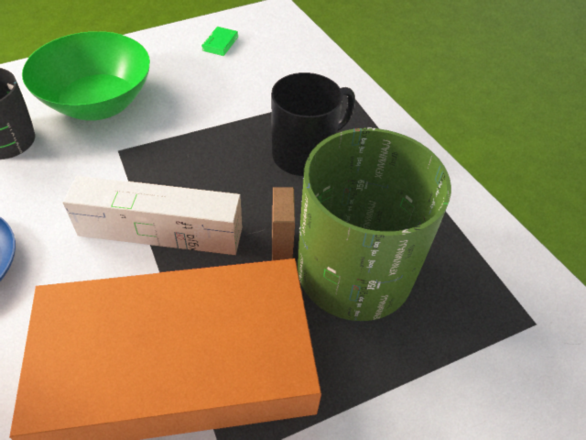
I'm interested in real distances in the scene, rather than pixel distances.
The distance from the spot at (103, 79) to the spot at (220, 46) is 18.1 cm.
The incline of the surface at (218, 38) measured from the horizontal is 0 degrees.
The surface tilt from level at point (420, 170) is 90 degrees.
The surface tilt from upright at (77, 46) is 27 degrees.
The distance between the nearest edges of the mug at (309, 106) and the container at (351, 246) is 8.1 cm.
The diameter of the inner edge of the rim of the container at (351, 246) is 12.2 cm.
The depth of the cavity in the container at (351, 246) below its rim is 14.4 cm.
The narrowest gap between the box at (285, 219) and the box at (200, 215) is 3.5 cm.
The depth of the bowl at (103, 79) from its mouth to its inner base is 5.0 cm.
